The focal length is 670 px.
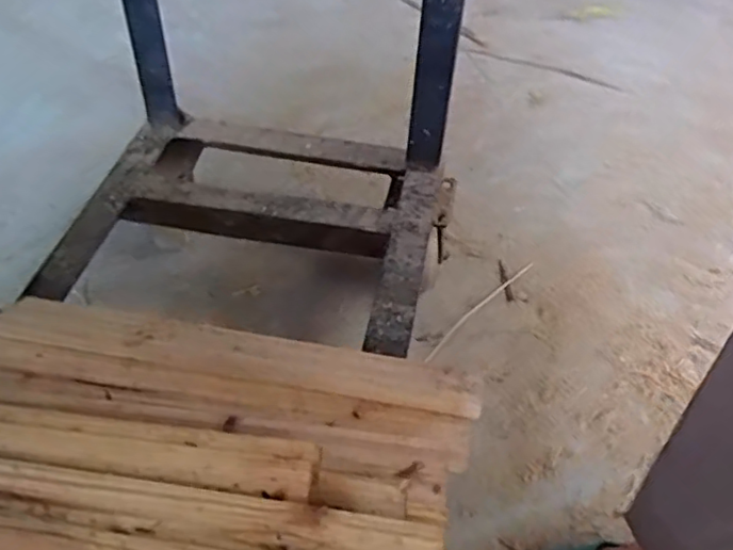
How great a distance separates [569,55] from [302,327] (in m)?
1.050

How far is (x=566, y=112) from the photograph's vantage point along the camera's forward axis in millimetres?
1416

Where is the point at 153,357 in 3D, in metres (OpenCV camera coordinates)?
(-0.206, 0.080, 0.654)

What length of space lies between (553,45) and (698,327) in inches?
35.59

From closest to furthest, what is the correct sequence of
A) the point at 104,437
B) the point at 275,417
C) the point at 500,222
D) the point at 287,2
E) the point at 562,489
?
the point at 104,437 < the point at 275,417 < the point at 562,489 < the point at 500,222 < the point at 287,2

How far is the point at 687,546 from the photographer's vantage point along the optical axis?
588 millimetres

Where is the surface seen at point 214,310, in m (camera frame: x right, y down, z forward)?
(-0.223, 0.053, 0.990)

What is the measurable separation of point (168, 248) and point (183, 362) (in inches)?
18.04

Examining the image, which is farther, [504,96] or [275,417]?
[504,96]

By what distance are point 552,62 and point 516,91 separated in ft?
0.561

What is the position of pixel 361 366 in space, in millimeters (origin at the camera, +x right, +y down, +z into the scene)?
(-5, 89, 655)

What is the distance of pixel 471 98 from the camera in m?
1.485

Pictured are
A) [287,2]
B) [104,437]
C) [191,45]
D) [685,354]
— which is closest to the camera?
[104,437]

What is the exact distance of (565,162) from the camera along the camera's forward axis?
1.285m

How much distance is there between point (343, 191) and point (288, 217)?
0.946ft

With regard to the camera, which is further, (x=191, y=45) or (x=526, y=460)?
(x=191, y=45)

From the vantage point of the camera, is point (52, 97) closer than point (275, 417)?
No

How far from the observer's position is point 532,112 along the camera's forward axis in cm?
141.2

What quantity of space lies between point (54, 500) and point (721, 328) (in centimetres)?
89.8

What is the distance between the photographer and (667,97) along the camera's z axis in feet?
4.856

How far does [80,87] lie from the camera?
1.492 metres

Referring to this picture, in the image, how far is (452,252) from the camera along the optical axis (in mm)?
1079

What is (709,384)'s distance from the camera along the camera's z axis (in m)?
0.531
